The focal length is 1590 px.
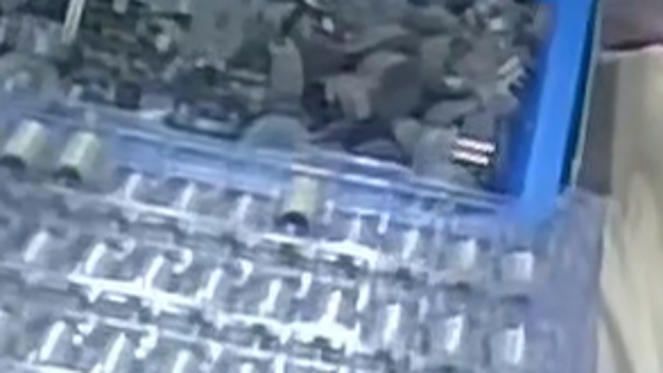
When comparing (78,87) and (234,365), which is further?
(78,87)

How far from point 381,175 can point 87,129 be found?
0.110 meters

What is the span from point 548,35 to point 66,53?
240 mm

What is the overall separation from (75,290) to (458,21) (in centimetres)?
26.2

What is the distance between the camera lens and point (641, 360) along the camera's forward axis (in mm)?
855

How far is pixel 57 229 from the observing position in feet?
1.775

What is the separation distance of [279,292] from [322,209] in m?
0.042

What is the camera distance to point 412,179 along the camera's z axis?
0.596 metres

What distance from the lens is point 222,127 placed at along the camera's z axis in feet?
2.026

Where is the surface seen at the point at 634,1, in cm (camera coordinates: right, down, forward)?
(23.0, -14.1, 120.4)

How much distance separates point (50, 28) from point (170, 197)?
11.3 cm

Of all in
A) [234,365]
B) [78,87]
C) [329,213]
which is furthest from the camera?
[78,87]

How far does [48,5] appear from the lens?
2.114ft

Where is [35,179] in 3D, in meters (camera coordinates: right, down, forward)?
(-0.101, -0.002, 0.545)

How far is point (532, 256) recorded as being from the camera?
54.9 cm

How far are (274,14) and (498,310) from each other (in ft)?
0.700

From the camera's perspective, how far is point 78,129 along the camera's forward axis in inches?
22.45

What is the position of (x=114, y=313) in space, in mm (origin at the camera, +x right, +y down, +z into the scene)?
(-68, 39, 500)

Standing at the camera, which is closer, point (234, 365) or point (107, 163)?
point (234, 365)

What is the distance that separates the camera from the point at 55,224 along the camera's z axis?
1.777ft

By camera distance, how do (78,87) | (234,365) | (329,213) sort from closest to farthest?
(234,365)
(329,213)
(78,87)

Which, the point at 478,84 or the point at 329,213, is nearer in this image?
the point at 329,213

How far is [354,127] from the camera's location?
640 millimetres
